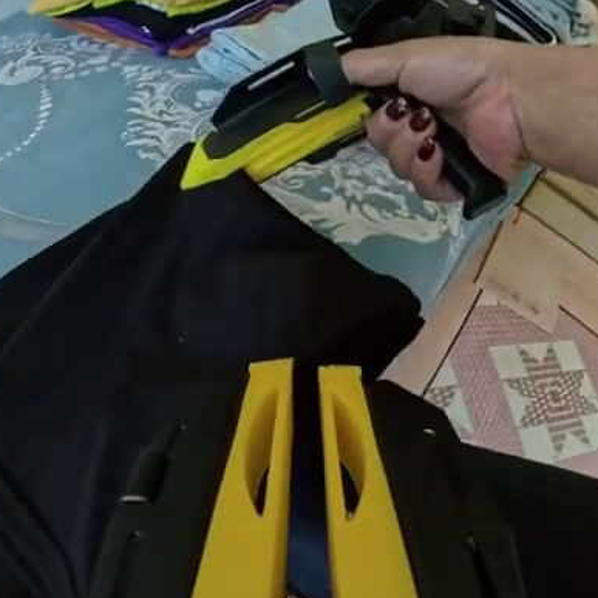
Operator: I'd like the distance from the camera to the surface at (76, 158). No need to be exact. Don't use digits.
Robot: Seventeen inches
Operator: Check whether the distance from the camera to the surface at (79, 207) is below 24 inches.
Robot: Yes
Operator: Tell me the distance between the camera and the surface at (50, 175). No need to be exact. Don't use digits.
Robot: Sixteen inches
